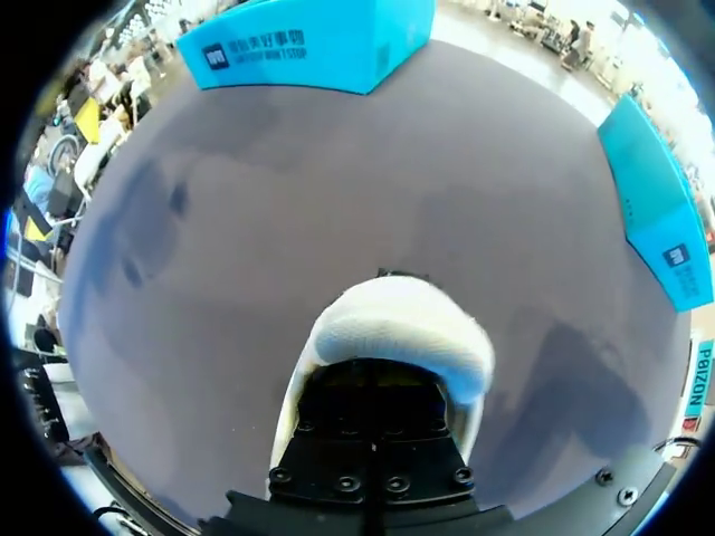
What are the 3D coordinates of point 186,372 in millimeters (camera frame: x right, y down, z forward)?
(-164, 86, 144)

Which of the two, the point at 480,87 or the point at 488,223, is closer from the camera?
the point at 488,223

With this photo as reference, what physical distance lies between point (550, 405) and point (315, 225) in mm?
259

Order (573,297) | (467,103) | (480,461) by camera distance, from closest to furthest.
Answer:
1. (480,461)
2. (573,297)
3. (467,103)

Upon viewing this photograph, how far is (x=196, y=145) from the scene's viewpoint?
20.6 centimetres

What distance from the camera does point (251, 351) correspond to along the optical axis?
0.152m

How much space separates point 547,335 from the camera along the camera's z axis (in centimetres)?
15.7

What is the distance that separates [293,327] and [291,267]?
1.76 inches

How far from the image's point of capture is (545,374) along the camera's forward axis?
0.487 ft

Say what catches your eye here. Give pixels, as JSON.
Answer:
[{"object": "padded heel collar", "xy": [391, 328]}]

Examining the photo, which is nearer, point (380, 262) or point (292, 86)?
point (380, 262)

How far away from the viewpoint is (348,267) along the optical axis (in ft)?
0.554

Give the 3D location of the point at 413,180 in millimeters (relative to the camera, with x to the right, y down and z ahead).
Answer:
(35, -81, 188)

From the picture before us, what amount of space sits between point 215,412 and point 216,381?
0.030 meters

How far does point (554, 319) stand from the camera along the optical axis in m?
0.160

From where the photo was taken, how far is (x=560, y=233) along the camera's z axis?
0.181 meters

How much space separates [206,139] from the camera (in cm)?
20.8

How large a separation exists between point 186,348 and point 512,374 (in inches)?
10.74
